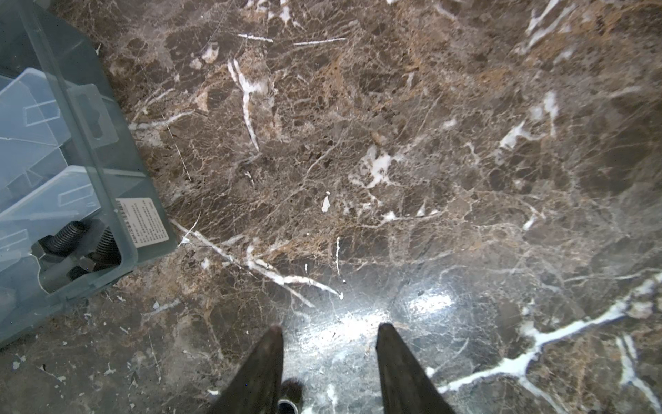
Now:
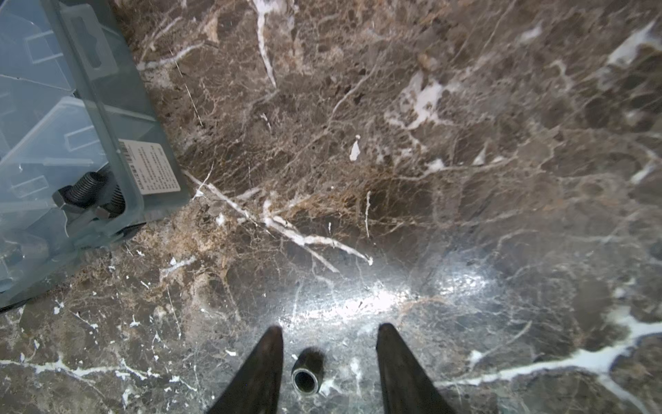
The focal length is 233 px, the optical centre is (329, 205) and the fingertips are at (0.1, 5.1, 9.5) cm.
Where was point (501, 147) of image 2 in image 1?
[435, 203]
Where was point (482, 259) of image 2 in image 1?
[428, 290]
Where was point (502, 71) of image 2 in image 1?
[432, 148]
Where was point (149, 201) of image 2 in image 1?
[142, 253]
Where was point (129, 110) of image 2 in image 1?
[123, 170]
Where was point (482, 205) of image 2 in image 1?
[425, 247]
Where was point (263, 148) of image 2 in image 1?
[247, 201]
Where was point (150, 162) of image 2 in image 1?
[142, 216]
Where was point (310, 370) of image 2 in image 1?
[290, 400]
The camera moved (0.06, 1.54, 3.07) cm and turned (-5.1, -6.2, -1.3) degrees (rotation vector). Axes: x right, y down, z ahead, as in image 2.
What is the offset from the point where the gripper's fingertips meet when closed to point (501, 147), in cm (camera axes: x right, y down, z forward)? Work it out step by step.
Same point in image 1: (435, 203)
Lens distortion: small, but non-square pixels can throw off triangulation
Estimated depth ≈ 12.7 cm
Right of the camera ≈ 9.4 cm
Down from the camera ≈ -3.0 cm
Offset = (right, down, depth) − fingertips = (9.4, -3.0, 12.7) − (0.1, 5.1, 9.5) = (9.3, -8.1, 3.2) cm
Between the fingers? no
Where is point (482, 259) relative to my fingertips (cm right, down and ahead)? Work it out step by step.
Same point in image 1: (428, 290)
Lens distortion: small
With the camera's turn undone = (428, 290) rotated by (5.1, 6.2, 1.3) degrees = (454, 274)
Shift in x = 454 − 482 = -28 px
Pixels from centre = 454 − 329 = 125 px
Depth = (focal length × move right − pixels from centre × move ahead) ÷ shift = (233 × 0.06 − 125 × 3.07) ÷ (-28) = (13.98 − 383.75) ÷ (-28) = -369.77 ÷ (-28) = 13.2 cm
Right of the camera ≈ 8.7 cm
Down from the camera ≈ 2.9 cm
Offset = (right, down, depth) − fingertips = (8.7, 2.9, 13.2) − (0.1, 5.1, 9.5) = (8.6, -2.2, 3.7) cm
Between the fingers? no
